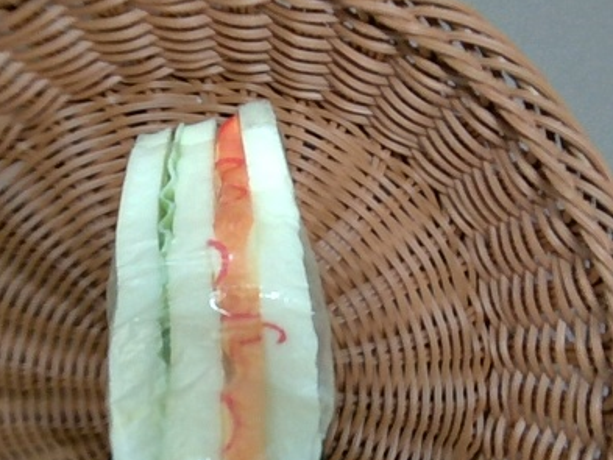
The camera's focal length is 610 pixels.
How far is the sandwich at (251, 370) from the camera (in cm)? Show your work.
Real size ≈ 5.3 cm
Opposite edges: (108, 363), (332, 374)
Size in pixels = sqrt((332 - 108)^2 + (374 - 363)^2) = 224 px
Depth = focal length * real size / size in pixels = 610 * 5.3 / 224 = 14.4 cm
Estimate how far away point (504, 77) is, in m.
0.175
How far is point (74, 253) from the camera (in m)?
0.227
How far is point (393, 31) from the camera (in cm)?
17.6
